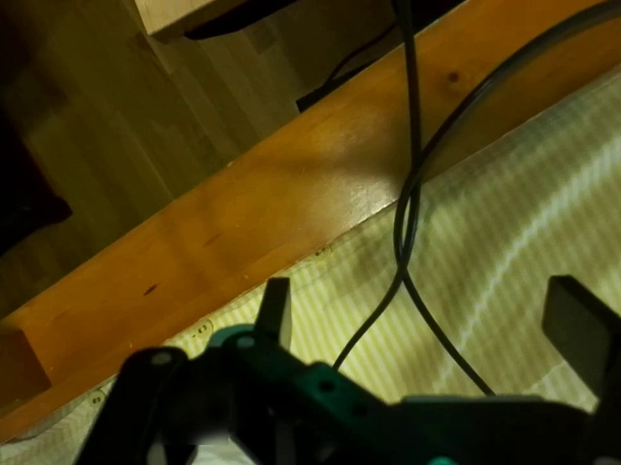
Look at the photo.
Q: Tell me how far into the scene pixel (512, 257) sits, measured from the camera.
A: 31.4 cm.
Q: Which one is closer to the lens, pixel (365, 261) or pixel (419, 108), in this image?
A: Pixel (419, 108) is the nearer one.
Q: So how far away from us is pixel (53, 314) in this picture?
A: Roughly 29.3 cm from the viewpoint.
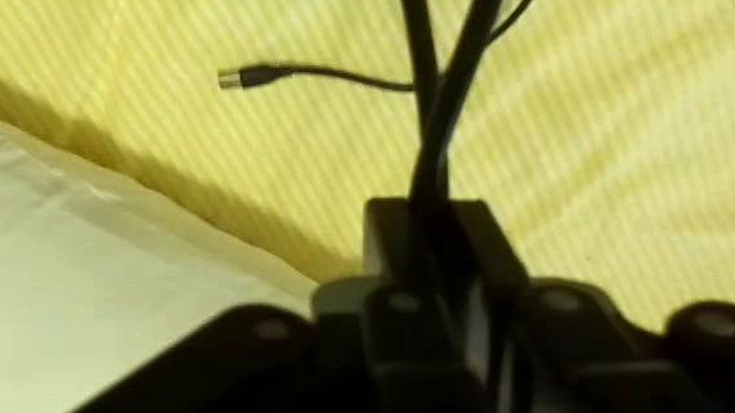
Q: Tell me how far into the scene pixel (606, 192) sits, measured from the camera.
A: 59.3 cm.
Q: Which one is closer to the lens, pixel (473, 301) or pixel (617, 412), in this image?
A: Pixel (617, 412) is the nearer one.
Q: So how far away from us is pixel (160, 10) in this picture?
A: Roughly 49.9 cm from the viewpoint.
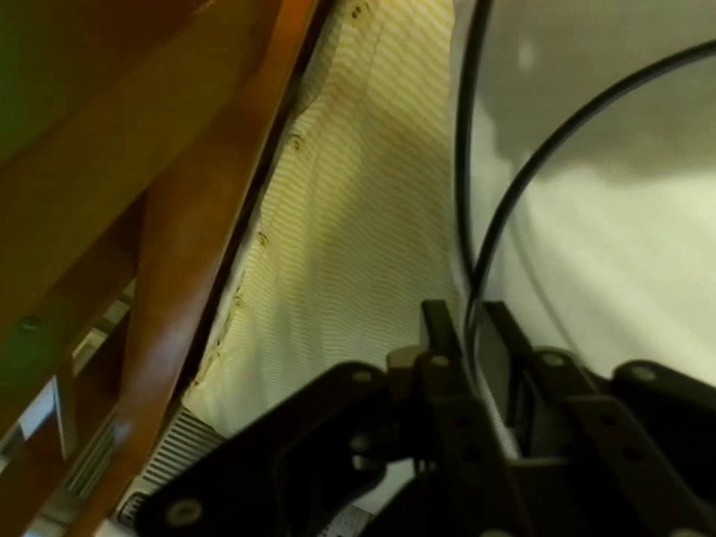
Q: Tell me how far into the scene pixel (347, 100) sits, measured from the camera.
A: 42.5 cm.
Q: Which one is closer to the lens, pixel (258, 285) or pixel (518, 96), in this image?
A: Pixel (518, 96) is the nearer one.
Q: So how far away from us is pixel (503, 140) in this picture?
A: Roughly 27.2 cm from the viewpoint.
